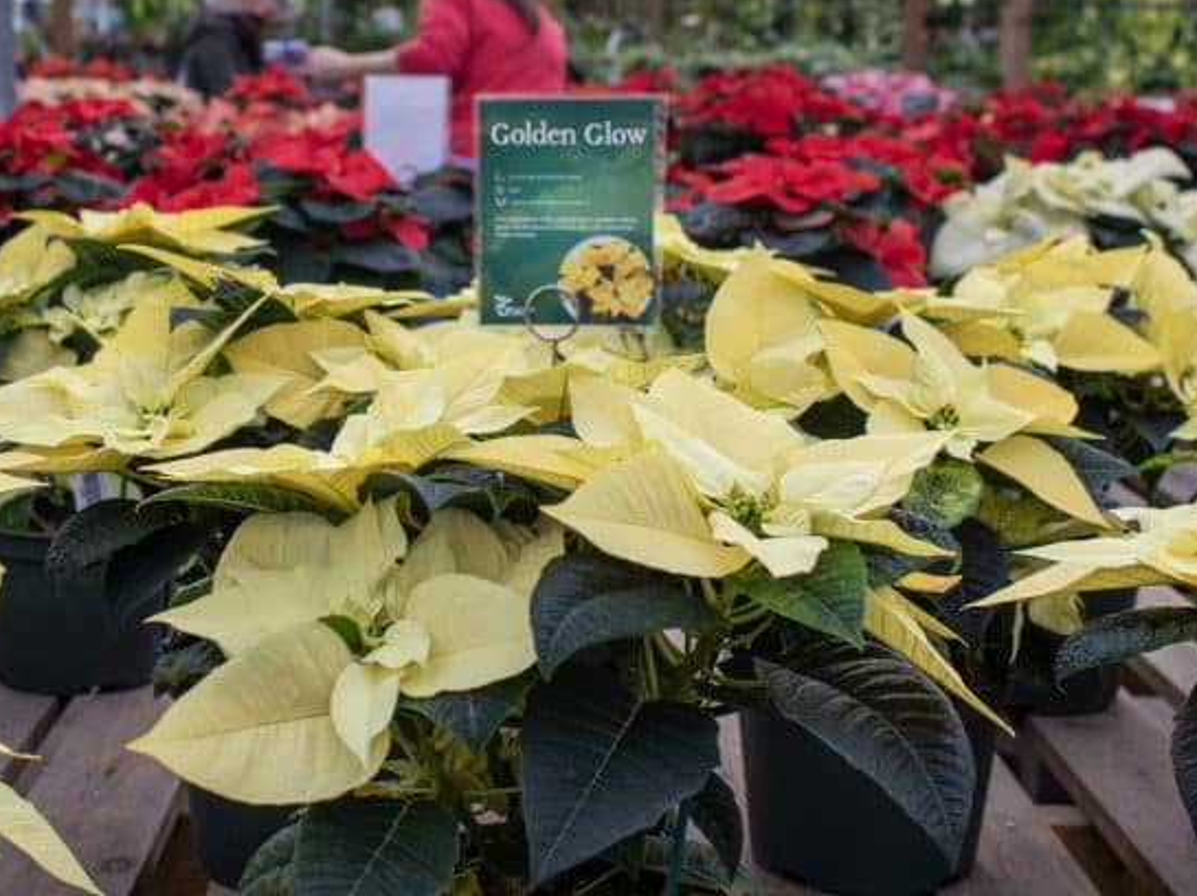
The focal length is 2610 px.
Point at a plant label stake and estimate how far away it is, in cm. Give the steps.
Pixel: (567, 211)
Edge pixels: (554, 348), (569, 97)
Size in pixels = √((569 − 554)² + (348 − 97)²) = 251 px
Real size ≈ 18.1 cm
Depth = focal length × real size / size in pixels = 2610 × 18.1 / 251 = 188.2 cm
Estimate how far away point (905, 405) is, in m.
1.674
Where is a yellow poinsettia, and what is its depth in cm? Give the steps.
Pixel: (747, 497)
Edge pixels: (576, 431), (945, 554)
Size in pixels = √((945 − 576)² + (554 − 431)²) = 389 px
Real size ≈ 22.1 cm
Depth = focal length × real size / size in pixels = 2610 × 22.1 / 389 = 148.3 cm
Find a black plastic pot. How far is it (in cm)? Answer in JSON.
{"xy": [60, 624], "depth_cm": 200.5}
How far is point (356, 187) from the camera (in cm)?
228.1
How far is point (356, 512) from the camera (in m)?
1.545
